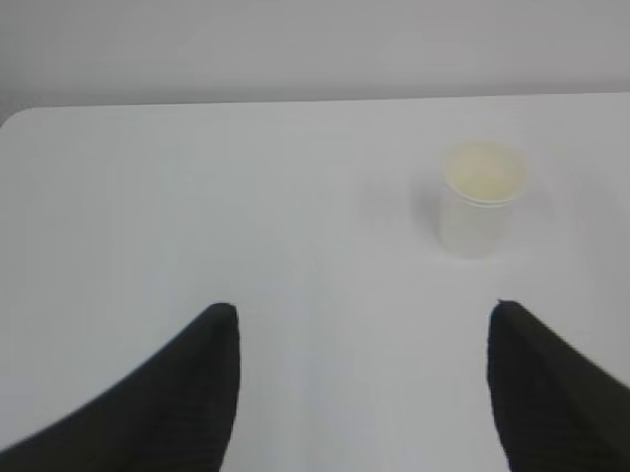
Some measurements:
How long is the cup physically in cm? Roughly 10.0 cm.
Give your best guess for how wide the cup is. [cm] Roughly 5.4 cm.
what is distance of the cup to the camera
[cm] Roughly 44.1 cm.
